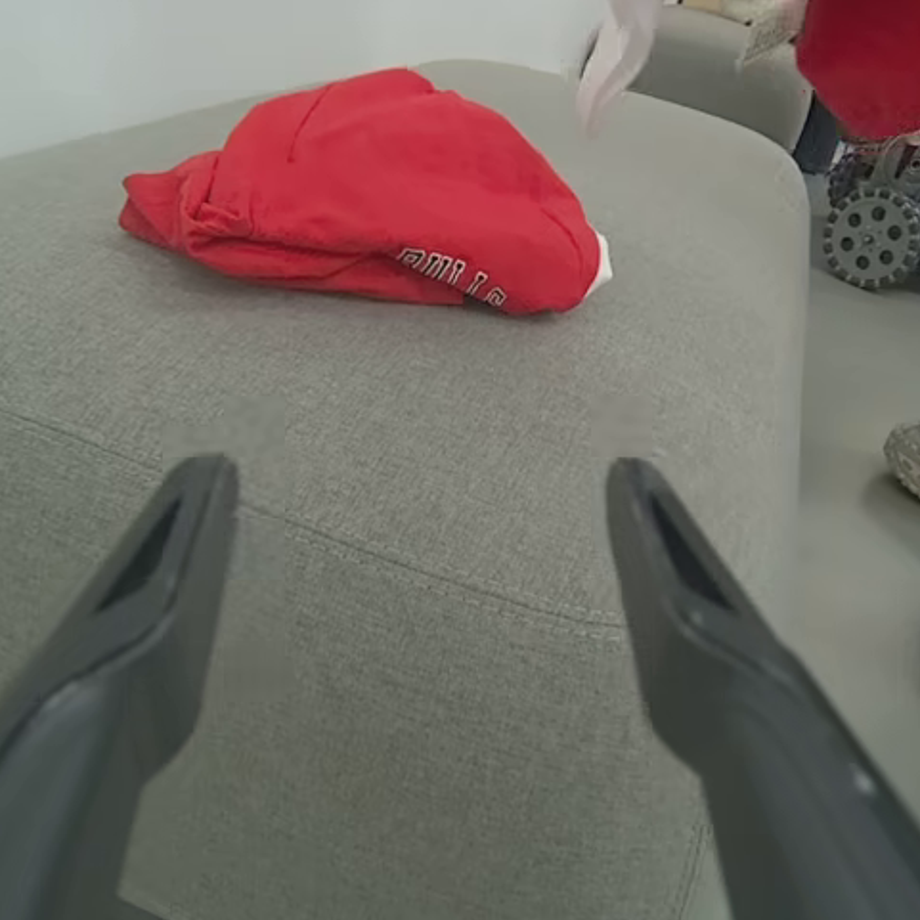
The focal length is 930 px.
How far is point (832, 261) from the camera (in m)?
1.72
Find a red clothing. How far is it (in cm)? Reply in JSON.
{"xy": [377, 194], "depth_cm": 43.9}
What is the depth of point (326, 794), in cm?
36.8
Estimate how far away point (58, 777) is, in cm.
6.9
